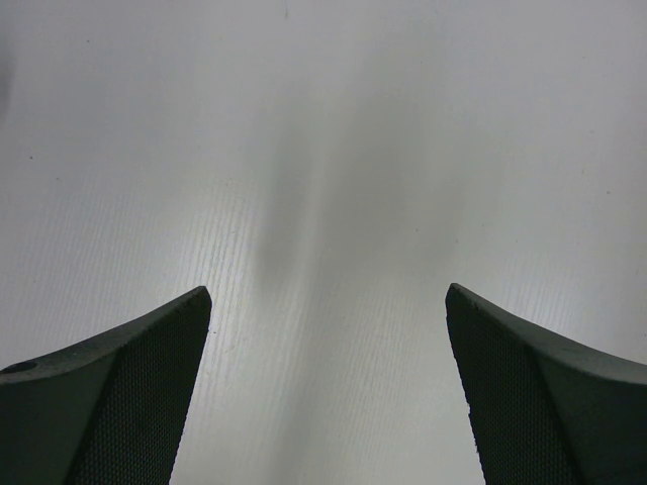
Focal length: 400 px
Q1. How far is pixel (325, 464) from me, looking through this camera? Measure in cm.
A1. Around 31.1 cm

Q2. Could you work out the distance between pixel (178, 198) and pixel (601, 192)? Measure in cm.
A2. Around 34.1 cm

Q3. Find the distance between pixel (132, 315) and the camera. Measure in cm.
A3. Around 29.0 cm

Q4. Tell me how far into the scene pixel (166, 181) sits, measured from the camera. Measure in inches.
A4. Around 11.4 in

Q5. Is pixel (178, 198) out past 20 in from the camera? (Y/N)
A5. N

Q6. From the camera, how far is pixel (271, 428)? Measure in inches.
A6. Around 12.0 in

